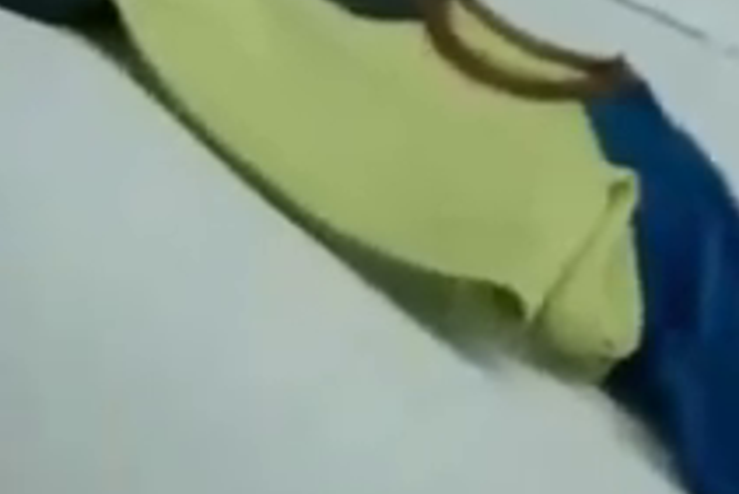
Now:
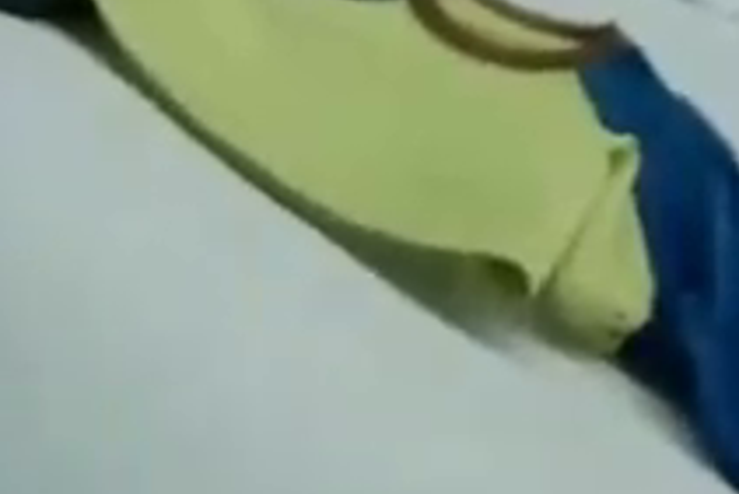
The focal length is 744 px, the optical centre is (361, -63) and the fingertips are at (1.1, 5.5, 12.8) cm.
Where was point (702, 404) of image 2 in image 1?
[684, 436]
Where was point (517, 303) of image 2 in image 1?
[512, 327]
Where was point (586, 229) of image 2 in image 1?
[581, 259]
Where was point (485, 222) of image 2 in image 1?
[484, 248]
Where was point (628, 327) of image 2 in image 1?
[617, 355]
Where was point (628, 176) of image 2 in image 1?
[627, 209]
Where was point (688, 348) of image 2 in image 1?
[672, 381]
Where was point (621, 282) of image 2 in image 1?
[612, 312]
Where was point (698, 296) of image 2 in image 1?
[684, 331]
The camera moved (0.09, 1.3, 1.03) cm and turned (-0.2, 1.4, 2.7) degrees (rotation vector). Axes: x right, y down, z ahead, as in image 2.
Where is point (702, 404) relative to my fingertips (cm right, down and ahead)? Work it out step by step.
Same point in image 1: (684, 436)
Lens distortion: too large to triangulate
Depth by eye ≈ 21.8 cm
Right of the camera ≈ 12.9 cm
Down from the camera ≈ 17.6 cm
Offset = (right, down, depth) - fingertips = (12.9, 17.6, 21.8) - (1.1, 5.5, 12.8) = (11.8, 12.1, 9.0) cm
Is that point where the fingertips would close? no
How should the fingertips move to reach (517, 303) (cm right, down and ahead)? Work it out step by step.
Same point in image 1: (512, 327)
Lens distortion: too large to triangulate
Depth by eye ≈ 27.5 cm
Right of the camera ≈ 6.4 cm
Down from the camera ≈ 15.0 cm
Offset = (right, down, depth) - fingertips = (6.4, 15.0, 27.5) - (1.1, 5.5, 12.8) = (5.3, 9.5, 14.7) cm
Is that point where the fingertips would close? no
